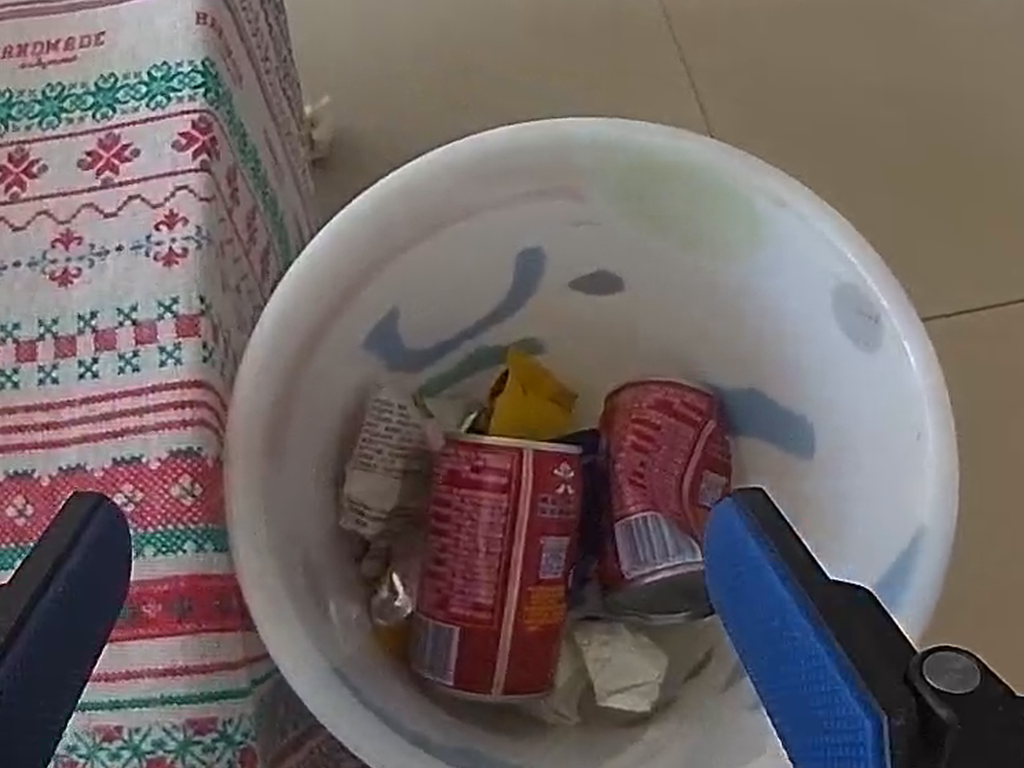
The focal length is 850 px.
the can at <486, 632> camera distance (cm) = 24.5
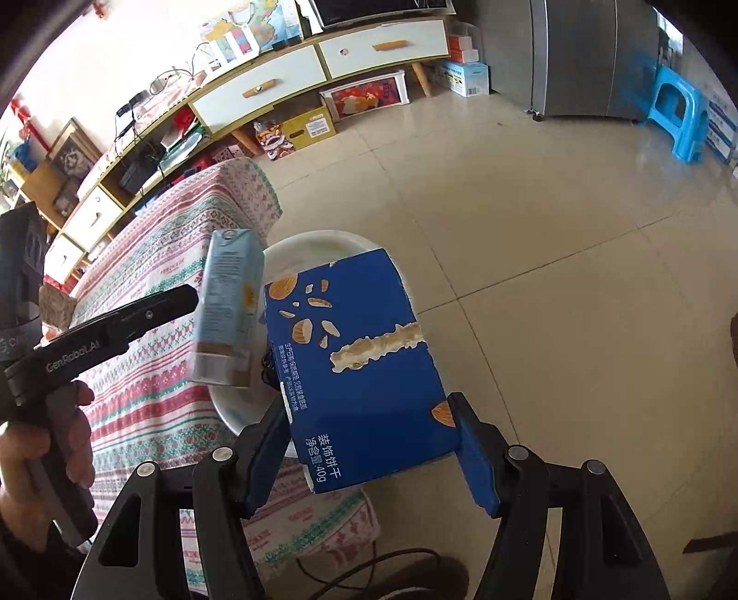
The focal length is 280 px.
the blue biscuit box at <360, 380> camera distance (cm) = 10.1
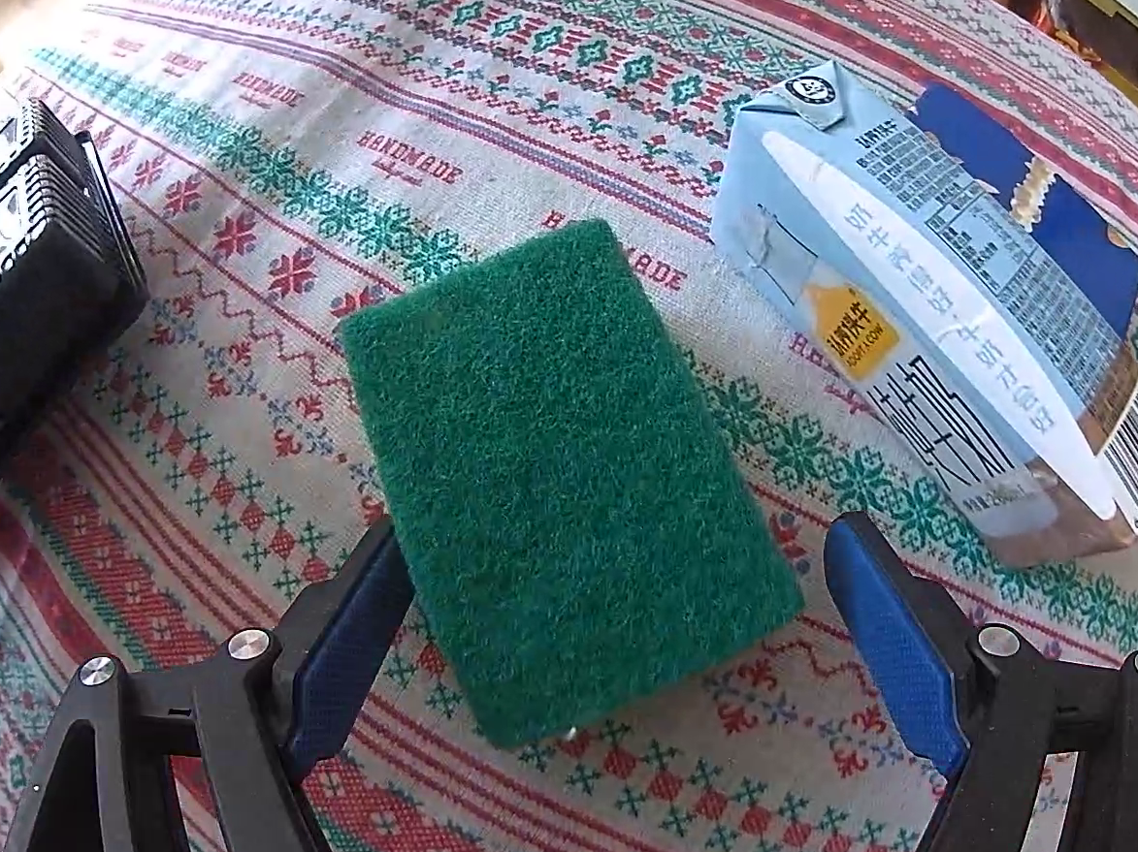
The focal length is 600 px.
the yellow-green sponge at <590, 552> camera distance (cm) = 9.0
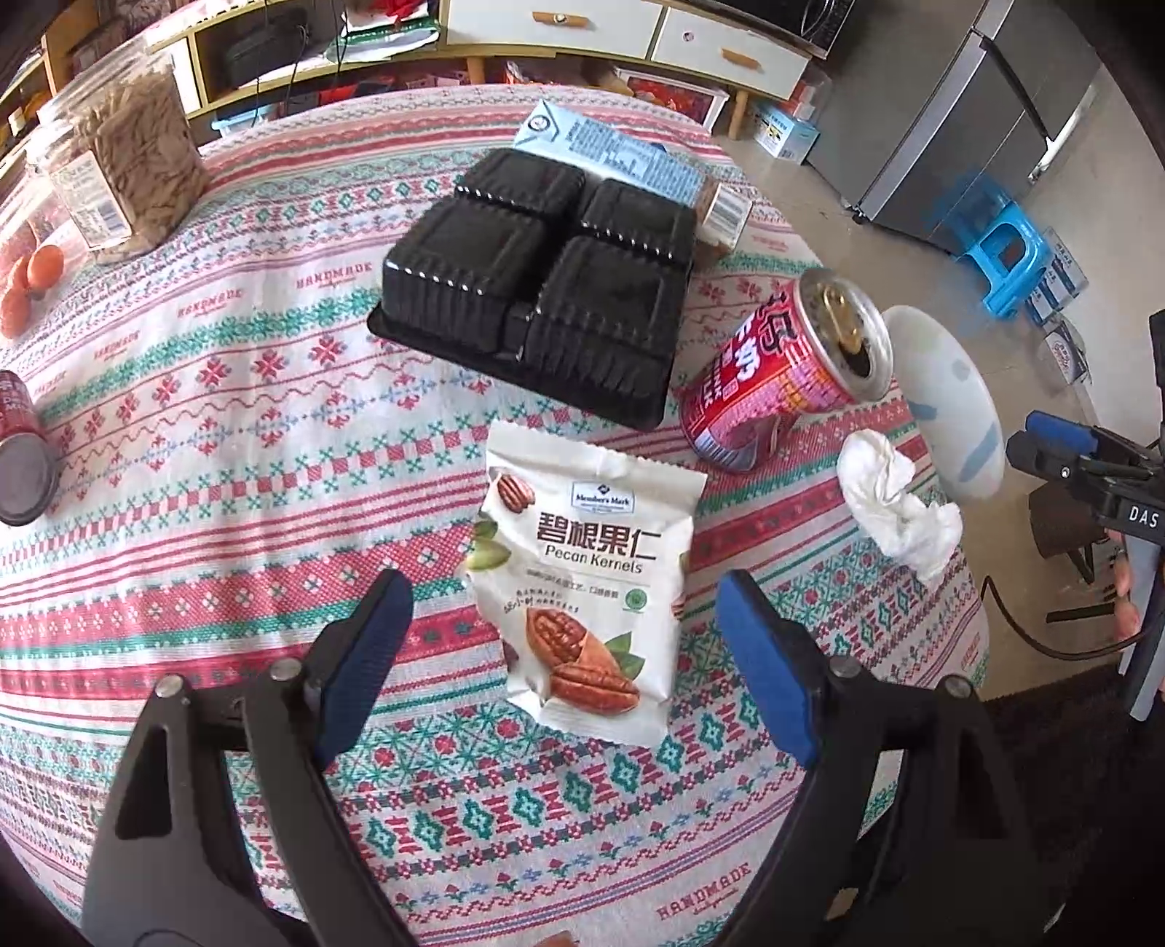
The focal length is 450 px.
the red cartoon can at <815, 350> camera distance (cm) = 10.9
